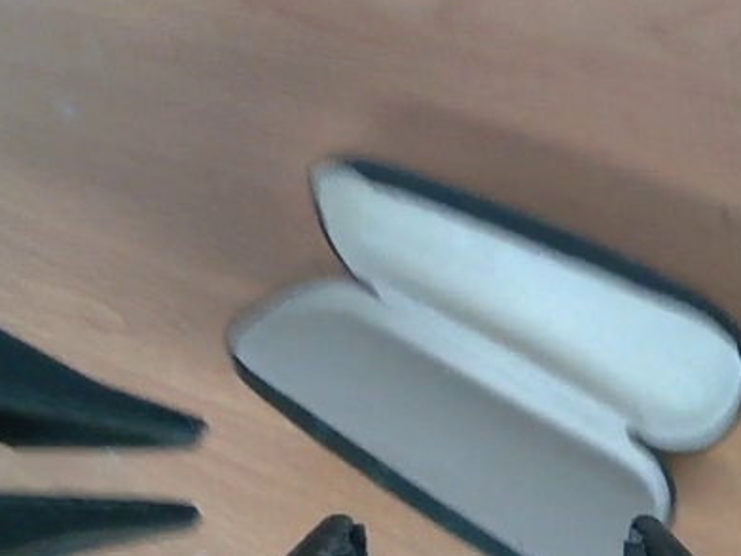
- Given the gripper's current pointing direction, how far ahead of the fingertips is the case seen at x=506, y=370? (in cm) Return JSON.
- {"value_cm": 15.1}
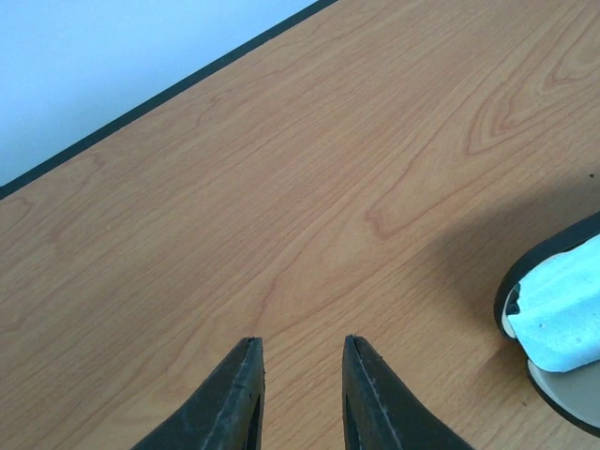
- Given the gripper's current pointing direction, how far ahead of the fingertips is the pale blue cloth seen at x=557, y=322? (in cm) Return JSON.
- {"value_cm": 8.3}
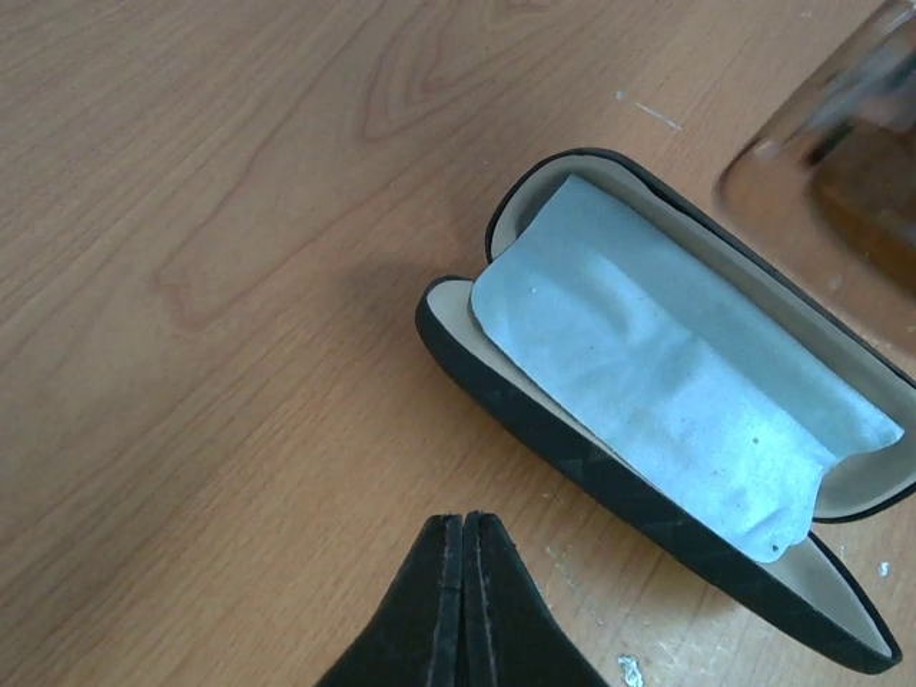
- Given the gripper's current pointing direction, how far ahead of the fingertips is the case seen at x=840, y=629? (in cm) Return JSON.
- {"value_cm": 2.4}
